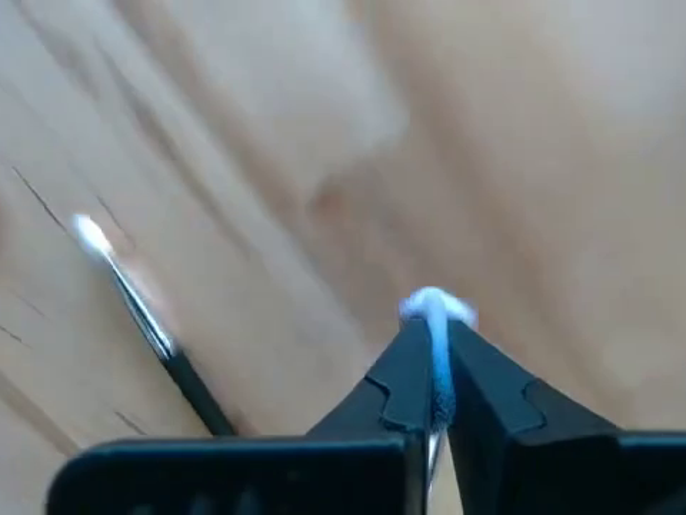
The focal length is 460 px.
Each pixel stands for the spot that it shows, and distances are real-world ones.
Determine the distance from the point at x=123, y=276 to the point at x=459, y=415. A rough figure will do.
0.10 m.
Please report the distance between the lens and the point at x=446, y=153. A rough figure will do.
0.12 m.
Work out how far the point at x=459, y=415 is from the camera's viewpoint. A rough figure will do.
0.08 m.
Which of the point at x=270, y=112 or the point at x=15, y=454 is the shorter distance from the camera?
The point at x=270, y=112.
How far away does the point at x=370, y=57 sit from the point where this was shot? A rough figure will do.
0.12 m.
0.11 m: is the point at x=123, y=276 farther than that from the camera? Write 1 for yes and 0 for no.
1
